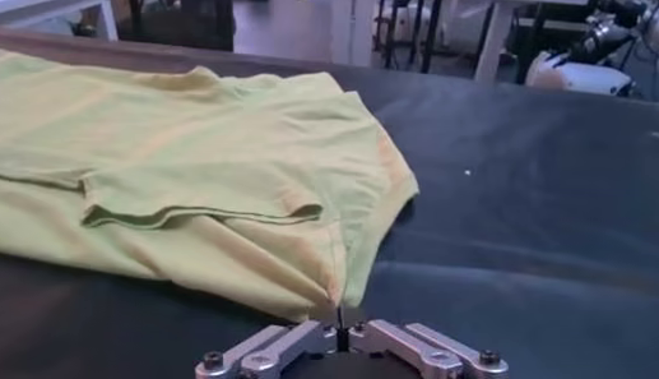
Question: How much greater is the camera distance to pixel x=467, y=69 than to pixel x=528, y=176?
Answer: Approx. 275.2 cm

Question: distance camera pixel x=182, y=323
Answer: Approx. 23.7 cm

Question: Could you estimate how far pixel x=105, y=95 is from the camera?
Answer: Approx. 48.1 cm

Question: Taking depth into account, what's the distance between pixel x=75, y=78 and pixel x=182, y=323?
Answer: Approx. 42.5 cm

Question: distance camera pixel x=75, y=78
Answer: Approx. 52.0 cm

